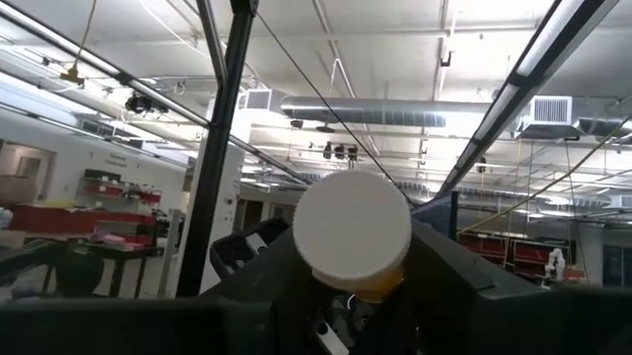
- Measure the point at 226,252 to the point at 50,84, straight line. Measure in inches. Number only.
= 189.9
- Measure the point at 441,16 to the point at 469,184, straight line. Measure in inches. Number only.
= 118.6
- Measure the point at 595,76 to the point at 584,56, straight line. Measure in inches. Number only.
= 13.3
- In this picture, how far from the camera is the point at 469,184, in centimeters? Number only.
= 479.5
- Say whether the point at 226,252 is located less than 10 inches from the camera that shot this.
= yes
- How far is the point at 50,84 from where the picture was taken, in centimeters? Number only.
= 368.8
